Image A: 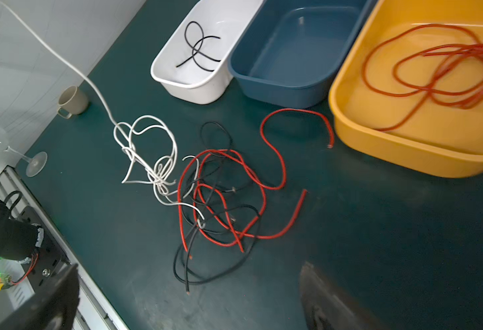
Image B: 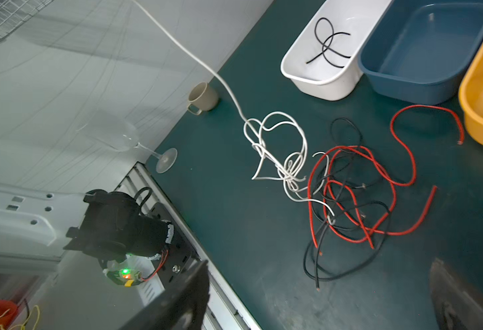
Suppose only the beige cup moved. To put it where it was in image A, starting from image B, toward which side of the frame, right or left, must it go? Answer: Left
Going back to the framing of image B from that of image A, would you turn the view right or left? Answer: Left
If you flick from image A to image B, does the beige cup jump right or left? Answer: Right
